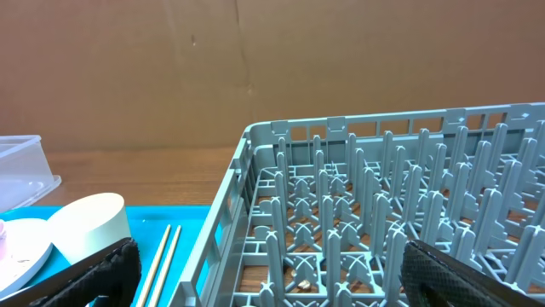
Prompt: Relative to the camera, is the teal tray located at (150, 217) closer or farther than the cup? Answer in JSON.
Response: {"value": "farther"}

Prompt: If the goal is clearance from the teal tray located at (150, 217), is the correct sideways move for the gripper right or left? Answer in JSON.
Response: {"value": "right"}

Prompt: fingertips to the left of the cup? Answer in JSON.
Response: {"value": false}

